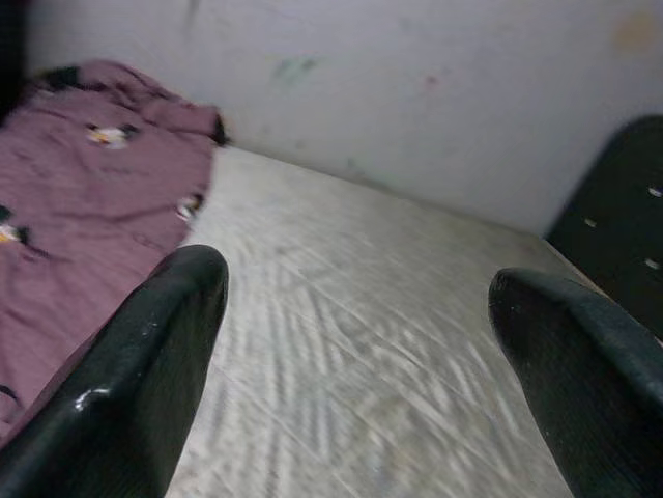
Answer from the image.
What's the depth of the spot at pixel (246, 385) in this frame? Answer in a sentence. Answer: The spot at pixel (246, 385) has a depth from the camera of 0.565 metres.
camera to the spot at pixel (371, 293) distance pls
Answer in a sentence. Answer: The estimated depth of the spot at pixel (371, 293) from the camera is 0.876 metres.
From the camera's point of view, is the spot at pixel (177, 342) or the spot at pixel (234, 322) farther away? Answer in a sentence. Answer: Comparing how far the spot at pixel (234, 322) and the spot at pixel (177, 342) are from the camera, the farther is the spot at pixel (234, 322).
